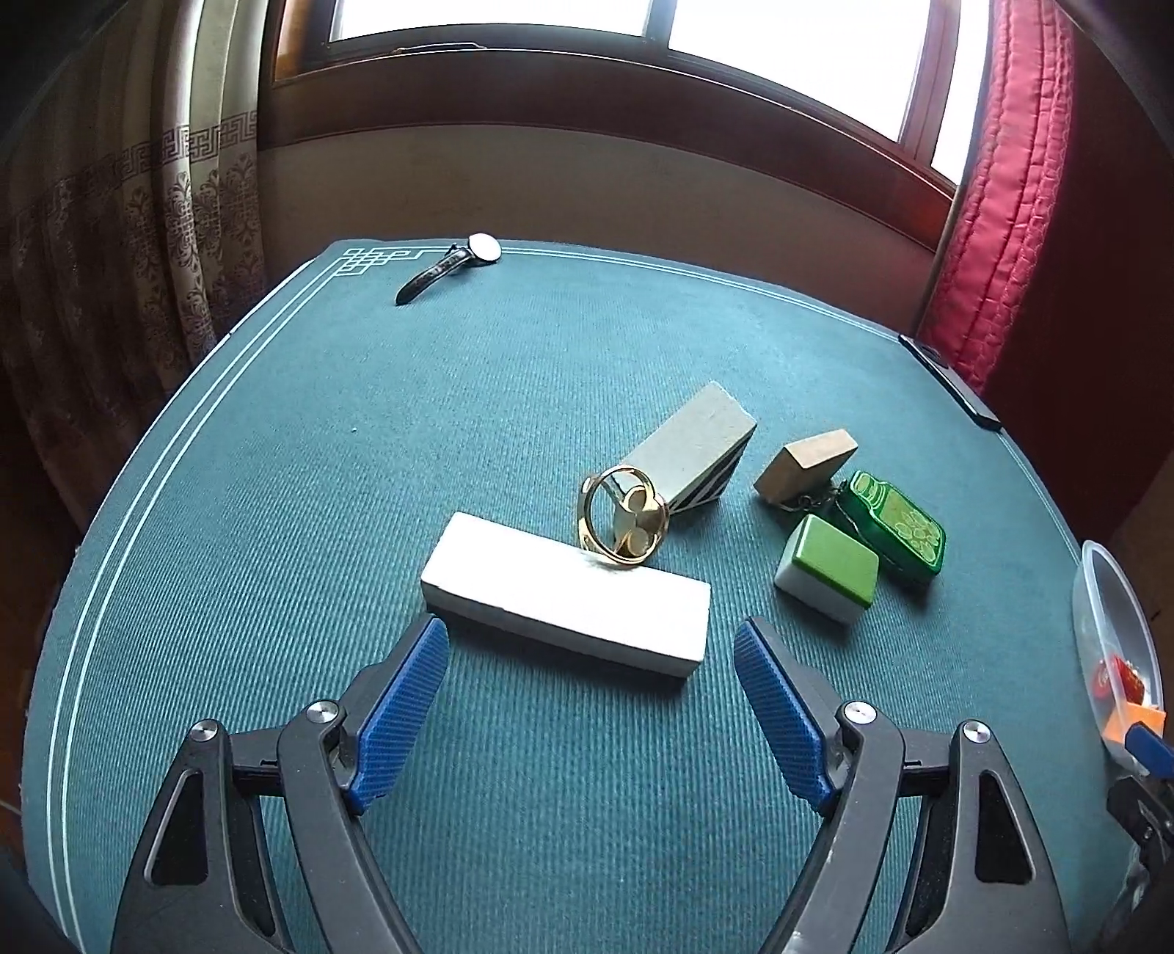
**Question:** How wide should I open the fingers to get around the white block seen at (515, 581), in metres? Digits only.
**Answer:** 0.031

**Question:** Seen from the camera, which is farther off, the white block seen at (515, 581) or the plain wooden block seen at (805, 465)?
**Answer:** plain wooden block

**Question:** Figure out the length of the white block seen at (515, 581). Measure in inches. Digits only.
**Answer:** 3.5

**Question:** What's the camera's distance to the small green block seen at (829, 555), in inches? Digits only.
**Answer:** 6.2

